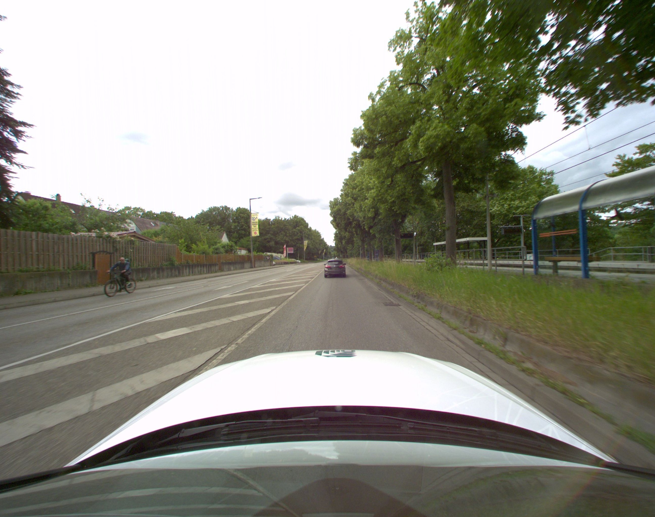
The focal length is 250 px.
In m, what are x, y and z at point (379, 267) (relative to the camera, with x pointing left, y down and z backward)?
(-3.36, 0.75, -17.36)

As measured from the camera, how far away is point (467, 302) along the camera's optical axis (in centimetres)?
493

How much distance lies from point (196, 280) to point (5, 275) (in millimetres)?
9430

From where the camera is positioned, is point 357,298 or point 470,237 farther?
point 470,237

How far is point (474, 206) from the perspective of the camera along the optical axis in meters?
33.0

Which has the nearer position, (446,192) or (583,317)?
(583,317)

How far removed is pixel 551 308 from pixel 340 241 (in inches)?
2538

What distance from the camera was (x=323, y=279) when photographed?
61.3 feet

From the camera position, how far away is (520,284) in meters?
5.07

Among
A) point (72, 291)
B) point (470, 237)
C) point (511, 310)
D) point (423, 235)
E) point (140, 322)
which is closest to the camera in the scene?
point (511, 310)

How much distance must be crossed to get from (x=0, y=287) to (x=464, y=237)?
42047 mm

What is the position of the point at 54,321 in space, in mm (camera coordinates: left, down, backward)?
(7244, 1668, -6406)

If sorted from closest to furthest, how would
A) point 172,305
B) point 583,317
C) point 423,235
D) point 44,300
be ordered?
point 583,317 → point 172,305 → point 44,300 → point 423,235

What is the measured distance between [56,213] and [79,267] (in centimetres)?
1103

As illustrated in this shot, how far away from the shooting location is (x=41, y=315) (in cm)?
704

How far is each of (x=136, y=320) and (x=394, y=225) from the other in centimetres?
1620

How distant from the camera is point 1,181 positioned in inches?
424

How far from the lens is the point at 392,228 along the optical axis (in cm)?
1874

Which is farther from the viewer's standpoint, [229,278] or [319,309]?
[229,278]

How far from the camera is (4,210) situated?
37.2 ft

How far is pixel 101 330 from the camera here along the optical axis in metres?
5.42

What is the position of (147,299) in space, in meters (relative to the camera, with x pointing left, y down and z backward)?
(7.36, 1.68, -9.76)

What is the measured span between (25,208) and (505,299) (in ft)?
64.6
